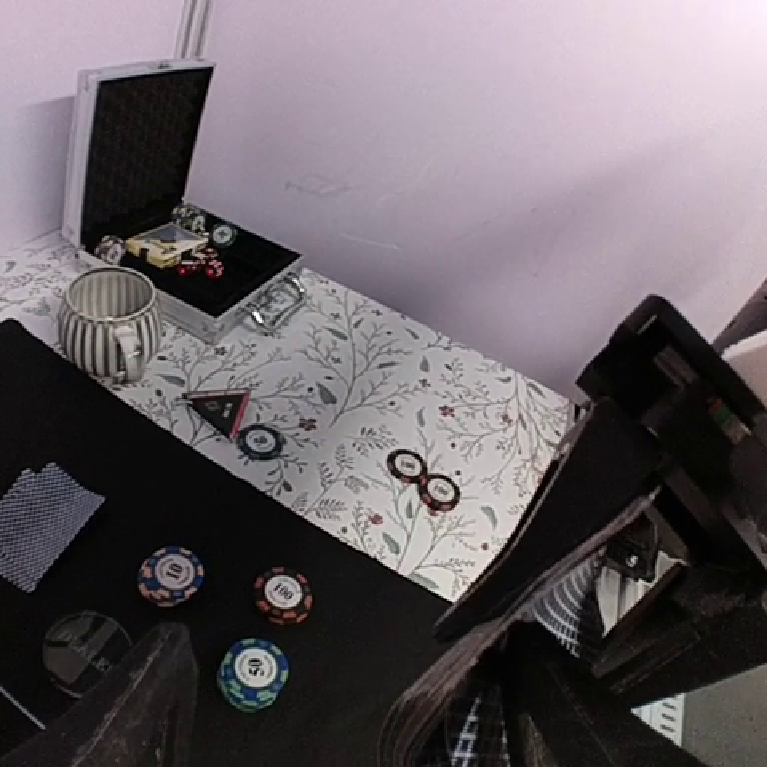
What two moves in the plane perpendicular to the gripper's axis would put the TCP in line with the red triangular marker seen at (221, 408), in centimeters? 11.7 cm to the left, 15.2 cm down.
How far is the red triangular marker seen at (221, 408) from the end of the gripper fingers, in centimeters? Approximately 41.7 cm.
